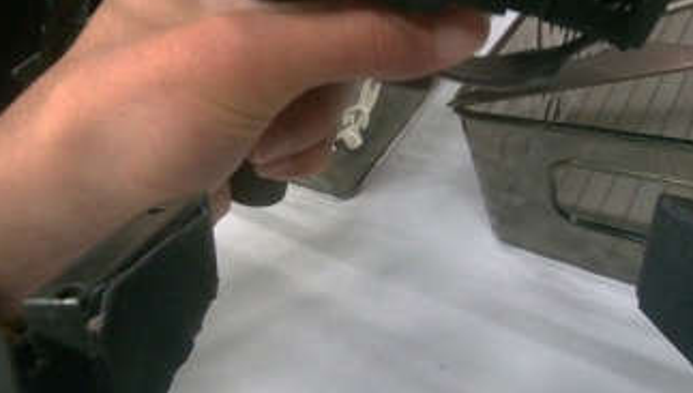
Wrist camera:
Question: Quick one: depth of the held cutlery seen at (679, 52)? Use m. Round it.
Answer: 0.15

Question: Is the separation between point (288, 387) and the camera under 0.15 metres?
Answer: no

